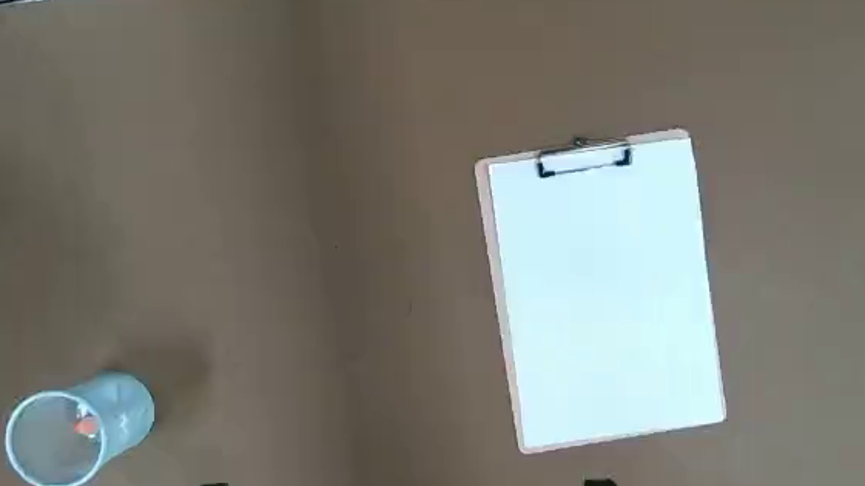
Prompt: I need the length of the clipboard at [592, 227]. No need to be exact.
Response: approx. 31cm

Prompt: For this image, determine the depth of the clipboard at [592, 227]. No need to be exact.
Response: approx. 62cm

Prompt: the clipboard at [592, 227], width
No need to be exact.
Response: approx. 22cm

